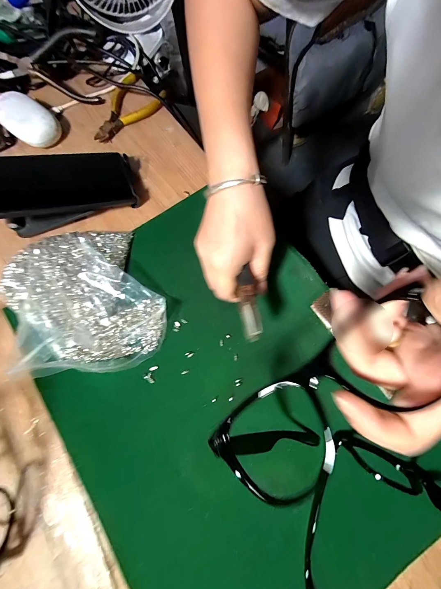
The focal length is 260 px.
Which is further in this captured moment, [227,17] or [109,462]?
[109,462]

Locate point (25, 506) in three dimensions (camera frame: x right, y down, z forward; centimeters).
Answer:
(-18.0, 19.8, 26.2)

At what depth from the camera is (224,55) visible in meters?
0.217

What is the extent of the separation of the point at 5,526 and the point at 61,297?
21.4 centimetres

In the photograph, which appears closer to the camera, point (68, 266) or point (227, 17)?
point (227, 17)

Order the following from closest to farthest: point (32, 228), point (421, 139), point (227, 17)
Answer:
point (421, 139), point (227, 17), point (32, 228)

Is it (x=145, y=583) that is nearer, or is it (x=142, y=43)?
(x=145, y=583)

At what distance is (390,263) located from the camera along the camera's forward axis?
0.290m

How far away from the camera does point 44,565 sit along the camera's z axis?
0.248m

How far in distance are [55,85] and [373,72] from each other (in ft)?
4.139

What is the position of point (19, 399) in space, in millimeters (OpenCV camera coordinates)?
(-205, 107, 287)

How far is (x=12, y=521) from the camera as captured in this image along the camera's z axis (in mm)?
259

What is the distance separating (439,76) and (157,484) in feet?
1.267

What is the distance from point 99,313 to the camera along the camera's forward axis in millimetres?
291

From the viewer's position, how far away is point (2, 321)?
313 mm

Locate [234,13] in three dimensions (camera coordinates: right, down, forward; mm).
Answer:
(13, -226, 205)

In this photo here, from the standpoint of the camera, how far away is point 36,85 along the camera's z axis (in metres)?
0.402

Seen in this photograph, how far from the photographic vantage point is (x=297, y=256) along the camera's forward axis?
29.8cm

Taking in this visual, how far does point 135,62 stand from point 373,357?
1.655 feet

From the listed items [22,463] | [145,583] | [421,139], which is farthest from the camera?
[22,463]

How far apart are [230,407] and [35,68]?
51.1 cm

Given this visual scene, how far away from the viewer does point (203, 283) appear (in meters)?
0.308

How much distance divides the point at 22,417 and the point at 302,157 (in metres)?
1.429
